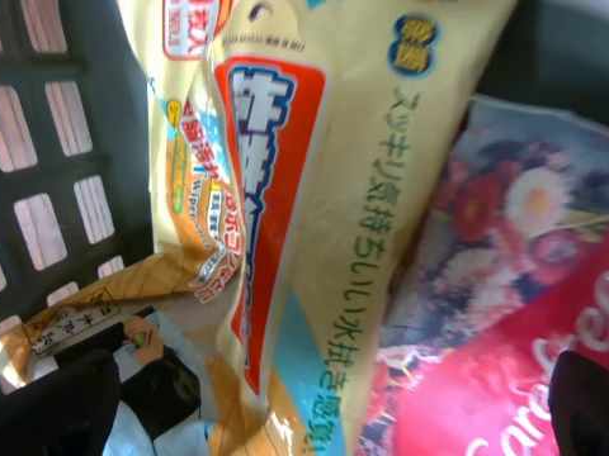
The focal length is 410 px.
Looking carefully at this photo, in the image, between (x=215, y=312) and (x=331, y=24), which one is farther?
(x=215, y=312)

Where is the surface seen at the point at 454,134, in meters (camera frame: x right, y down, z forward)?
(0.037, -0.023, 0.098)

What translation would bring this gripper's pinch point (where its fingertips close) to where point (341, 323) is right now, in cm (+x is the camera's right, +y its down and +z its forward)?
(0.5, -1.0, 0.8)

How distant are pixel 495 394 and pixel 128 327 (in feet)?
0.39

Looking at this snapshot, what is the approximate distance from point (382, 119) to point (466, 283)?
45 mm

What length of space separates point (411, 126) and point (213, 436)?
0.10 meters

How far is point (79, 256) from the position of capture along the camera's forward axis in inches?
6.37

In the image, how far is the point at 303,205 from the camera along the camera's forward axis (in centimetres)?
10.2

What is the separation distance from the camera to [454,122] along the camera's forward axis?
9.8 cm

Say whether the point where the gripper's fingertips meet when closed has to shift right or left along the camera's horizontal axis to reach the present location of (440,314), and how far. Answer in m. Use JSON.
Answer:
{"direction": "right", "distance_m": 0.031}

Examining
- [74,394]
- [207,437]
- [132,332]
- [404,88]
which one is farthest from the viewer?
[132,332]

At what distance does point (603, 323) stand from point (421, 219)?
0.155 ft

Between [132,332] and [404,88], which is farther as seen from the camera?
[132,332]

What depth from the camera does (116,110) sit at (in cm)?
16.5

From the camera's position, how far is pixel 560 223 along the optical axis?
0.09 meters

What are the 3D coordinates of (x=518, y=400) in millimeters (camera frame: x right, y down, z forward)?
(56, 45, 103)

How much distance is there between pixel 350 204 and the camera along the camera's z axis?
0.327 feet

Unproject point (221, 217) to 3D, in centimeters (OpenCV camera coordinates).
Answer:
(-3.0, -0.4, 15.2)

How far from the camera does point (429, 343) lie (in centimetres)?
10.8

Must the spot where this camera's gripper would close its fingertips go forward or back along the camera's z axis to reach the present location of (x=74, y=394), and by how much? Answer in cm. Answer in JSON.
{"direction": "back", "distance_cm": 1.9}

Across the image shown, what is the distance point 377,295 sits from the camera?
102mm

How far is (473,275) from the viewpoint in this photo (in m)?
0.10

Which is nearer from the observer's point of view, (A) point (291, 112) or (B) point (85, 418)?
(B) point (85, 418)

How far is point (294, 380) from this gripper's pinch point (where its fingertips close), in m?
0.01

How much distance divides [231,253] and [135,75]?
79mm

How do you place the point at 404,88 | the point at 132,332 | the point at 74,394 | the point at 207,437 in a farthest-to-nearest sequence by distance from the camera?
the point at 132,332
the point at 207,437
the point at 404,88
the point at 74,394

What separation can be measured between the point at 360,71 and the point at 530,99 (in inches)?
2.51
